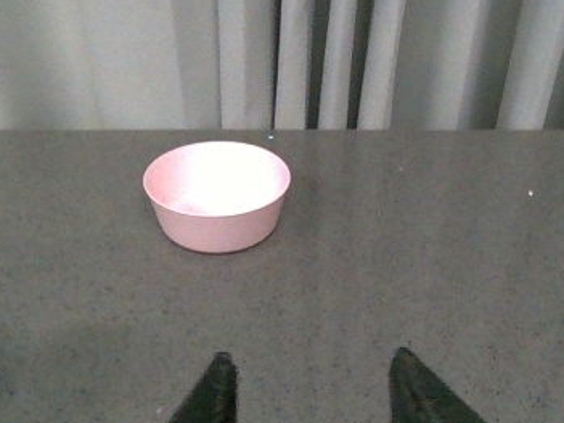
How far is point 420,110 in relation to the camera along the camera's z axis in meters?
0.730

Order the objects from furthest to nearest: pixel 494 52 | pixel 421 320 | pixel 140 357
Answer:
pixel 494 52 → pixel 421 320 → pixel 140 357

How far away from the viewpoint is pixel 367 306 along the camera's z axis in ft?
1.515

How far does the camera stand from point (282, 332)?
437 millimetres

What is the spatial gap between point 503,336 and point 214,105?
40.8 cm

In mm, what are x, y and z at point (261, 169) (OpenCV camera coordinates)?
(-19, -36, 563)

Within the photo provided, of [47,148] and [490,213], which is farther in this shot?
[47,148]

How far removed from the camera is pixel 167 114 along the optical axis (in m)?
0.712

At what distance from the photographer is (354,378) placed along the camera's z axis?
1.321 feet

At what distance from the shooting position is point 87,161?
2.103ft

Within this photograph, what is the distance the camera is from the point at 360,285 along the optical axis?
1.580ft

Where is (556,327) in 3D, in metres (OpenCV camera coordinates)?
(0.190, 0.081, 0.448)

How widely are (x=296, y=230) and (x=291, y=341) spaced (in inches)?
5.22

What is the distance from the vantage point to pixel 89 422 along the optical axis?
1.207 ft

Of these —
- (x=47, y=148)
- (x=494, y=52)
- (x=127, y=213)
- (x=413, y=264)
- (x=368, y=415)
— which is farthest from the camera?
(x=494, y=52)

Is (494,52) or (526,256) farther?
(494,52)

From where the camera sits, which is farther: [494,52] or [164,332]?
[494,52]

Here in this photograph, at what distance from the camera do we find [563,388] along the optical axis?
1.314ft

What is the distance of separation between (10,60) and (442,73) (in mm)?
467

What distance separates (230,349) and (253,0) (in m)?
0.367

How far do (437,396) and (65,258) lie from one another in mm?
462

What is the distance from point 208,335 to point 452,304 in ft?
0.579

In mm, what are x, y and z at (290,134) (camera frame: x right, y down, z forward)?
(8, -84, 701)
